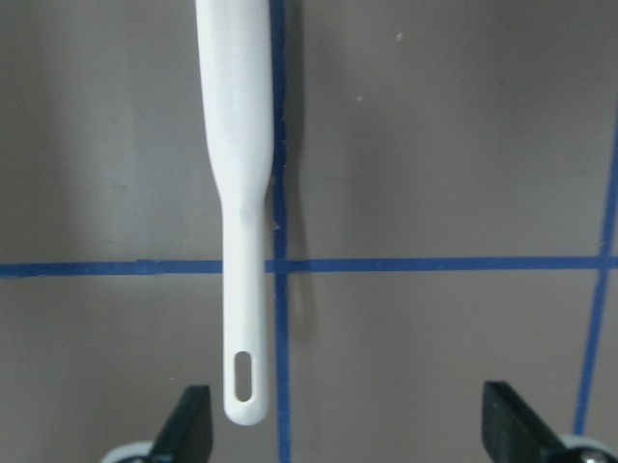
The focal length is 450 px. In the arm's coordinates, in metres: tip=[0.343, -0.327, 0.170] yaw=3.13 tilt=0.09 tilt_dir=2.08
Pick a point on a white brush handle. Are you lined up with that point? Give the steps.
White brush handle: at (236, 144)
Where the gripper would land: (317, 270)
Gap right in the picture ≈ -0.047 m
Gap up in the picture ≈ 0.092 m
Picture right, in the arm's axes = (cos(yaw), sin(yaw)) = (cos(3.13), sin(3.13)) = (-1.000, 0.012)
Picture up, in the arm's axes = (-sin(yaw), cos(yaw)) = (-0.012, -1.000)
Move = gap right * picture right + gap up * picture up = -0.047 * (-1.000, 0.012) + 0.092 * (-0.012, -1.000) = (0.046, -0.093) m
Target = tip + move = (0.343, -0.327) + (0.046, -0.093) = (0.389, -0.420) m
Length of the move = sqrt(0.046^2 + (-0.093)^2) = 0.104 m
Lined up (within 0.02 m)? 0.104 >= 0.02, so no
